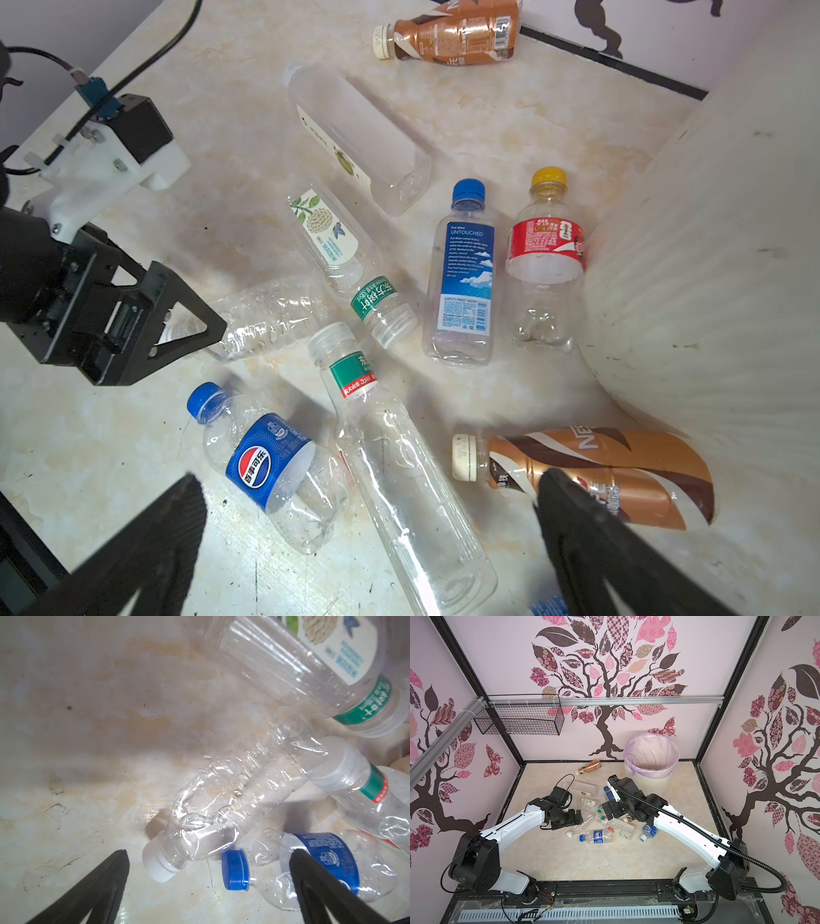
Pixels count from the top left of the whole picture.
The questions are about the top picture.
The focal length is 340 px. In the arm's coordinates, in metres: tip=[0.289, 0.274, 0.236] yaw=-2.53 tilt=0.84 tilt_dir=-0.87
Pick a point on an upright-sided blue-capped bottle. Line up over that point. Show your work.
Upright-sided blue-capped bottle: pixel (466, 268)
Going straight down, the gripper lands at: (391, 455)
Error right in the picture: about 0.068 m
Error up in the picture: about 0.133 m
Picture right, in the arm's axes = (cos(yaw), sin(yaw)) = (cos(-2.53), sin(-2.53)) = (-0.819, -0.574)
Picture up, in the arm's axes = (-sin(yaw), cos(yaw)) = (0.574, -0.819)
Move = error right * picture right + error up * picture up = 0.068 * (-0.819, -0.574) + 0.133 * (0.574, -0.819) = (0.021, -0.148) m
Target = tip + move = (0.289, 0.274) + (0.021, -0.148) = (0.310, 0.126) m
Length of the move = sqrt(0.021^2 + (-0.148)^2) = 0.149 m
Lined up before the move (within 0.02 m)? 0.149 >= 0.02, so no
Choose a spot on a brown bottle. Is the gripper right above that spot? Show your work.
Brown bottle: pixel (599, 475)
Going straight down, the gripper lands at: (391, 455)
Error right in the picture: about 0.141 m
Error up in the picture: about -0.012 m
Picture right, in the arm's axes = (cos(yaw), sin(yaw)) = (cos(-2.53), sin(-2.53)) = (-0.819, -0.574)
Picture up, in the arm's axes = (-sin(yaw), cos(yaw)) = (0.574, -0.819)
Move = error right * picture right + error up * picture up = 0.141 * (-0.819, -0.574) + (-0.012) * (0.574, -0.819) = (-0.122, -0.071) m
Target = tip + move = (0.289, 0.274) + (-0.122, -0.071) = (0.167, 0.203) m
Length of the move = sqrt((-0.122)^2 + (-0.071)^2) = 0.141 m
Lined up (within 0.02 m)? 0.141 >= 0.02, so no
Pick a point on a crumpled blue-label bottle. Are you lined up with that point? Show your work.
Crumpled blue-label bottle: pixel (268, 463)
Going straight down, the gripper lands at: (391, 455)
Error right in the picture: about -0.090 m
Error up in the picture: about -0.004 m
Picture right, in the arm's axes = (cos(yaw), sin(yaw)) = (cos(-2.53), sin(-2.53)) = (-0.819, -0.574)
Picture up, in the arm's axes = (-sin(yaw), cos(yaw)) = (0.574, -0.819)
Move = error right * picture right + error up * picture up = -0.090 * (-0.819, -0.574) + (-0.004) * (0.574, -0.819) = (0.071, 0.055) m
Target = tip + move = (0.289, 0.274) + (0.071, 0.055) = (0.360, 0.329) m
Length of the move = sqrt(0.071^2 + 0.055^2) = 0.090 m
Lined up (within 0.02 m)? 0.090 >= 0.02, so no
